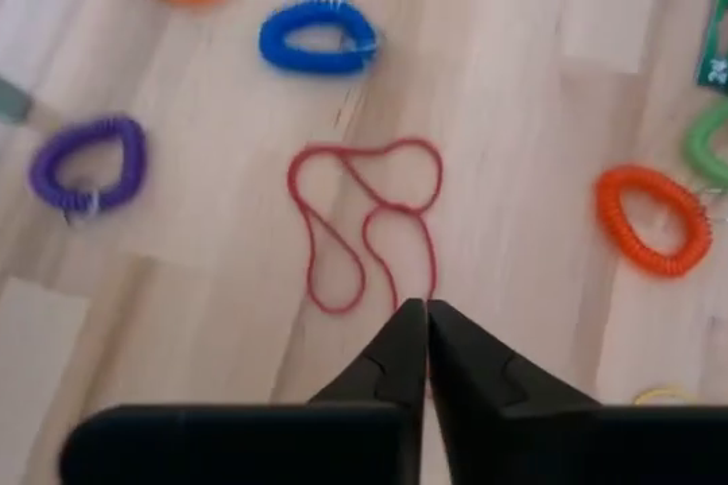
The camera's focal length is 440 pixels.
The arm sets a ruler down so it separates the red strip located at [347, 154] from the purple coil. Which side of the ruler is the purple coil on in the image, left or right?
=> left
From the wrist camera's view, which side of the purple coil faces toward the gripper: right or left?
=> right
